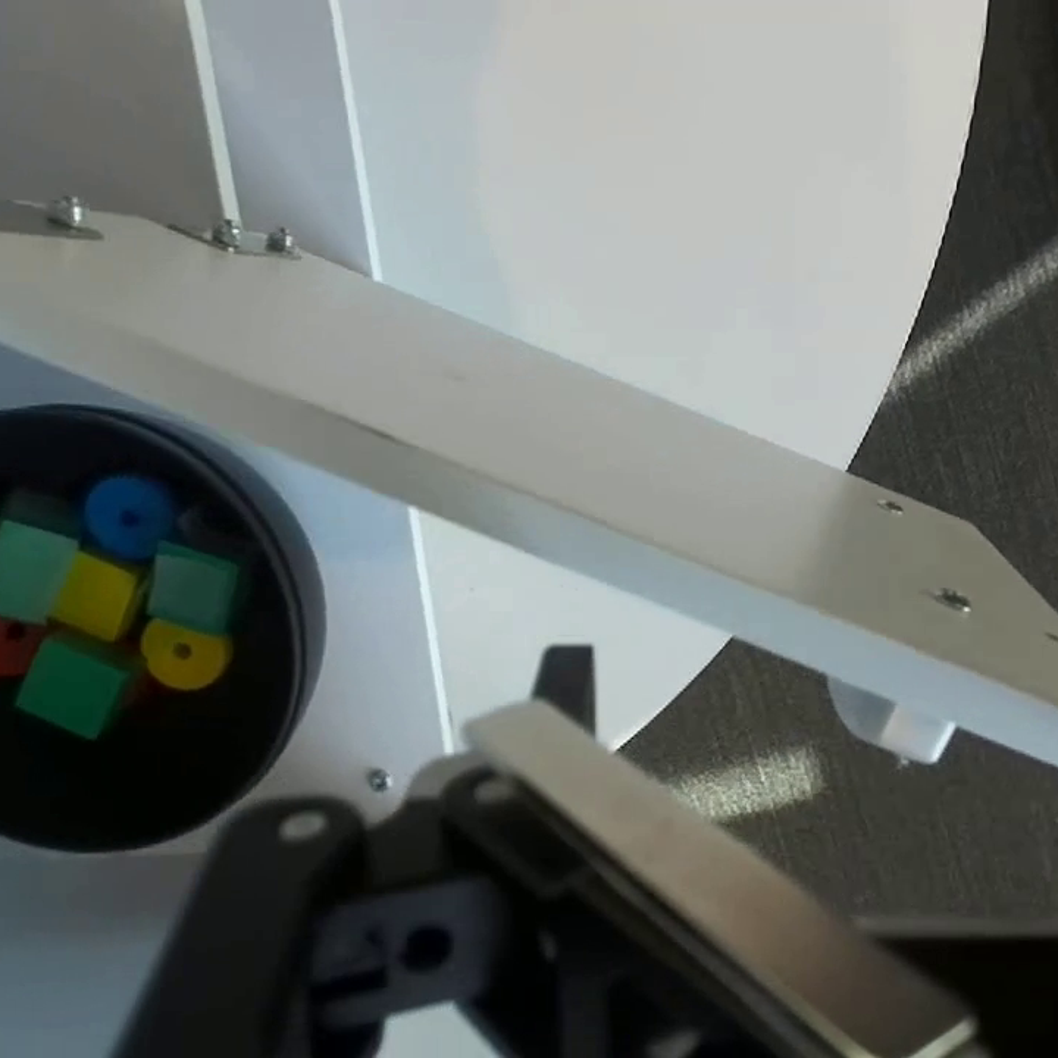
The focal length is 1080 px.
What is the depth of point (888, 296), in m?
0.489
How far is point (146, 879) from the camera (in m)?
0.477
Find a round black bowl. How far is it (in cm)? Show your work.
Location: (91, 800)
Edges: (76, 404), (76, 853)
Span in the image = 853 − 404 = 449 px
Physical span ≈ 17.2 cm
Depth = focal length × physical span ÷ span in the image = 1080 × 17.2 ÷ 449 = 41.4 cm
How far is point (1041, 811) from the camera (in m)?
1.330
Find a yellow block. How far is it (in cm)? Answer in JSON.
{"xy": [97, 592], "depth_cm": 43.1}
